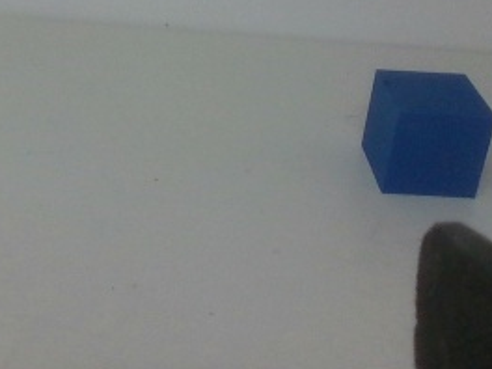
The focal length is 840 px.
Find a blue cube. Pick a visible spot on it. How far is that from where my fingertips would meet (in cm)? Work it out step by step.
Where the fingertips would meet: pixel (171, 300), depth: about 11.9 cm
Blue cube: pixel (431, 118), depth: about 43.9 cm
Ahead = object depth - fingertip depth = 43.9 - 11.9 = 32.0 cm
Right of the fingertips: about 14.6 cm
Down from the fingertips: about -1.1 cm
Distance = sqrt(ahead^2 + right^2 + down^2) = sqrt(32.0^2 + 14.6^2 + (-1.1)^2) = 35.2 cm
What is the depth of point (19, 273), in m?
0.395
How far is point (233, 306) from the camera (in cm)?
37.9
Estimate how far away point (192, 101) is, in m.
0.558
